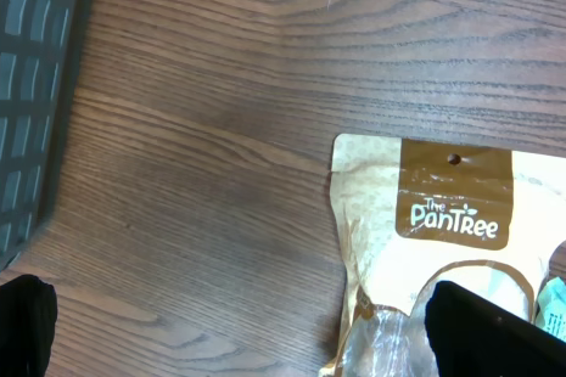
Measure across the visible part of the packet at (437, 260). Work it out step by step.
Physical span ≈ 13.2 cm
Opposite edges: (342, 255), (548, 267)
Apparent span = √((548 − 342)² + (267 − 255)²) = 206 px
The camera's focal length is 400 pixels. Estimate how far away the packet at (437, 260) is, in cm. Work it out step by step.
Distance from the camera = focal length × physical span / apparent span = 400 × 13.2 / 206 = 25.6 cm
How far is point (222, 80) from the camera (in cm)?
29.2
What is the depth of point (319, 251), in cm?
29.2
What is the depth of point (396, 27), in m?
0.265
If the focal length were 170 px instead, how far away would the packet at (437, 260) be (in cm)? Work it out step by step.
Distance from the camera = focal length × physical span / apparent span = 170 × 13.2 / 206 = 10.9 cm
